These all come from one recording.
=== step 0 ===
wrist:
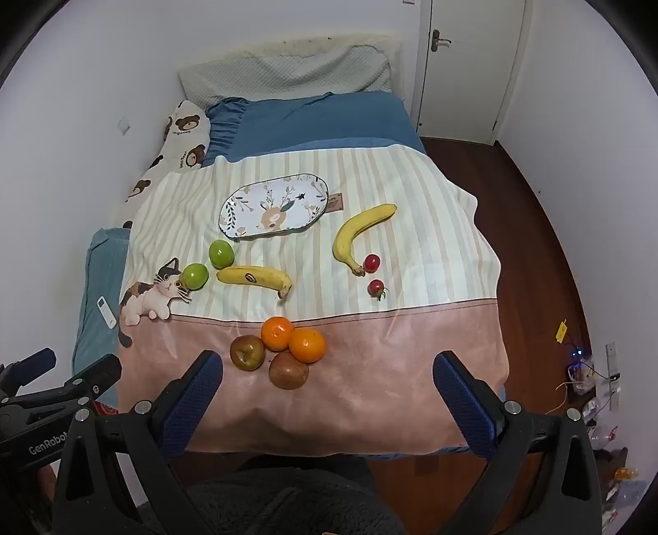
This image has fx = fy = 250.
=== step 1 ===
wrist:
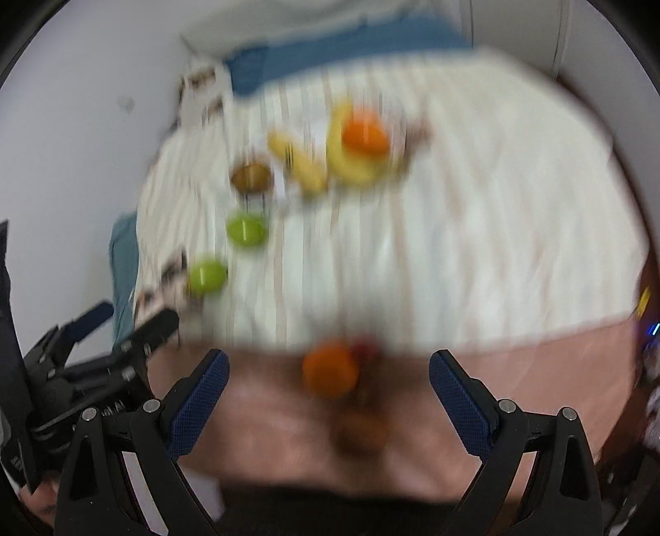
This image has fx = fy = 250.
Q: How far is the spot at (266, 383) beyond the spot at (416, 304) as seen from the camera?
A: 4.4 cm.
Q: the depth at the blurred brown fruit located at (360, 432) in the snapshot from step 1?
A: 23.8 cm.
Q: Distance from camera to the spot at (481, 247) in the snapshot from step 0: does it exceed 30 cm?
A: Yes.
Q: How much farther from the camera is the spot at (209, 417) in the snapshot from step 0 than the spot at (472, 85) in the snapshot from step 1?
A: 12.5 cm.
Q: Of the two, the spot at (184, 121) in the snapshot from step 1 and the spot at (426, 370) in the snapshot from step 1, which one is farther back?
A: The spot at (184, 121) in the snapshot from step 1.
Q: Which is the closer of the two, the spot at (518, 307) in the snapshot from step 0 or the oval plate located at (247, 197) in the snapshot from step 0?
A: The oval plate located at (247, 197) in the snapshot from step 0.
